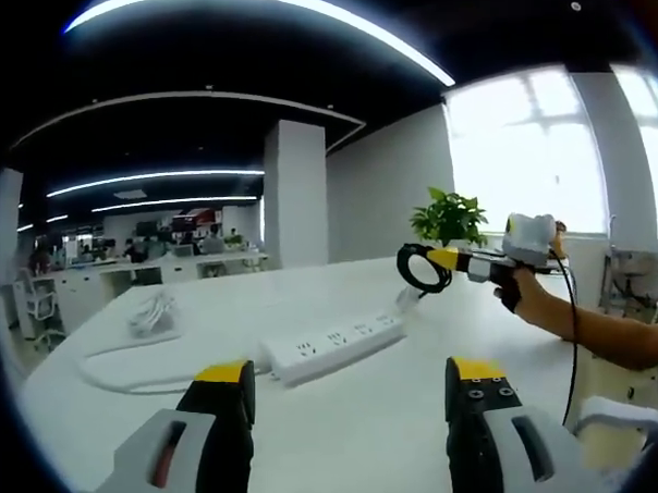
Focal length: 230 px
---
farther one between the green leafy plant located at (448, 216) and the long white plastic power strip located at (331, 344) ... The green leafy plant.
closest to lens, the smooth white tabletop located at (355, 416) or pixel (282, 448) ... Pixel (282, 448).
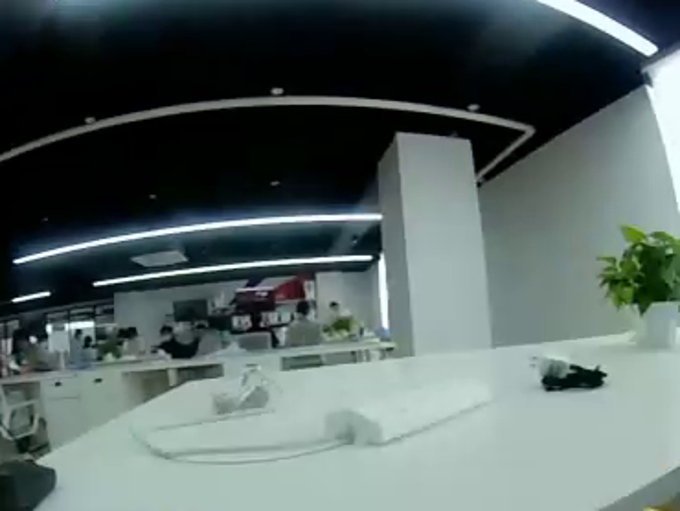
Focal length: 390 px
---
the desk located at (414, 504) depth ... 0.196m.
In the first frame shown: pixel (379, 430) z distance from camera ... 0.138m.
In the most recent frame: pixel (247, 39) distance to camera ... 2.306m.
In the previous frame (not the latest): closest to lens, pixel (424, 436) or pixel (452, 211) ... Pixel (424, 436).
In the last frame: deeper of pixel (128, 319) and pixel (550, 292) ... Pixel (128, 319).
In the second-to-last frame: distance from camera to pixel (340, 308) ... 0.480m.
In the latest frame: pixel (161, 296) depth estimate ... 5.203m.
